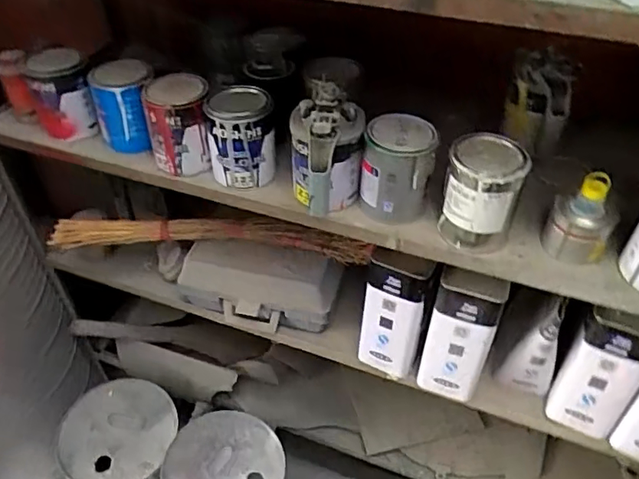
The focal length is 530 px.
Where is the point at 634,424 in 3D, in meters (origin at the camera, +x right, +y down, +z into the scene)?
(0.509, 0.300, 0.862)

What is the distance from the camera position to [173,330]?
1.372m

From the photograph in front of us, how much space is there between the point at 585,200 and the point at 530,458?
31.69 inches

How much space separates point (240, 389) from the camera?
1350 mm

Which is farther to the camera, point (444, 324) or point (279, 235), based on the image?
point (279, 235)

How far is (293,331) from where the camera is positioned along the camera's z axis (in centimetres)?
107.5

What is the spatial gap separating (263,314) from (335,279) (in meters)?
0.162

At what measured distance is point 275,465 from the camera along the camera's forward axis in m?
1.180

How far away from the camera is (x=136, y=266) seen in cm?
118.8

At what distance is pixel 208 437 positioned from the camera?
120.5 centimetres

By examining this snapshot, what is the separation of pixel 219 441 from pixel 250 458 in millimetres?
82

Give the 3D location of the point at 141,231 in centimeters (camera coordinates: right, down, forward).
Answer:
(-34.2, -1.5, 102.3)

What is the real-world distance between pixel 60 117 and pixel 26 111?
8.3 cm

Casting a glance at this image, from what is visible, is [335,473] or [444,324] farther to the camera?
[335,473]

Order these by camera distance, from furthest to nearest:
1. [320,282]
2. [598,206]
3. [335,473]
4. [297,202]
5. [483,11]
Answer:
1. [335,473]
2. [320,282]
3. [297,202]
4. [598,206]
5. [483,11]

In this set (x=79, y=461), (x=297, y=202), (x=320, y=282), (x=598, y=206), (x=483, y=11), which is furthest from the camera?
(x=79, y=461)

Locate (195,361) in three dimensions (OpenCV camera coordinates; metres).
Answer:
(-0.304, 0.300, 1.306)

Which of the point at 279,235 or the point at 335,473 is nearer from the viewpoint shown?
the point at 279,235

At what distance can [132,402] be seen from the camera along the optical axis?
125.2cm

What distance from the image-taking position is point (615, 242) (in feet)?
2.416

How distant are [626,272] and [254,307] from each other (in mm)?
636

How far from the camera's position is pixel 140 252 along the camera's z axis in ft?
3.949

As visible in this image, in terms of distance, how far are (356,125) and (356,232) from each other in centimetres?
16.2
